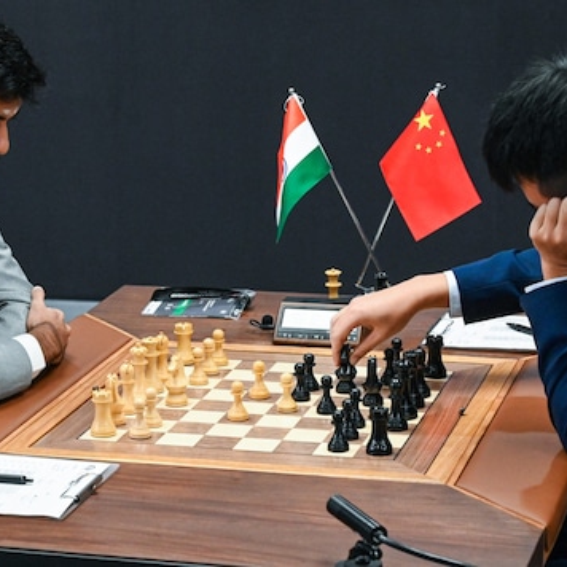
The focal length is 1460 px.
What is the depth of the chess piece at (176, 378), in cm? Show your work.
Edges: (176, 354), (176, 407)
True size ~ 9.6 cm
Size in the image = 407 - 354 = 53 px
Depth = focal length * true size / size in the image = 1460 * 9.6 / 53 = 264.5 cm
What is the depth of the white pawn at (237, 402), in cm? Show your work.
Edges: (233, 381), (240, 422)
True size ~ 7.2 cm
Size in the image = sqrt((240 - 233)**2 + (422 - 381)**2) = 42 px
Depth = focal length * true size / size in the image = 1460 * 7.2 / 42 = 250.3 cm
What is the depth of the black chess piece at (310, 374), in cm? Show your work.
Edges: (307, 353), (313, 391)
True size ~ 7.3 cm
Size in the image = sqrt((313 - 307)**2 + (391 - 353)**2) = 38 px
Depth = focal length * true size / size in the image = 1460 * 7.3 / 38 = 280.5 cm
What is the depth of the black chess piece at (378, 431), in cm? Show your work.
Edges: (379, 406), (379, 456)
True size ~ 8.1 cm
Size in the image = 456 - 406 = 50 px
Depth = focal length * true size / size in the image = 1460 * 8.1 / 50 = 236.5 cm
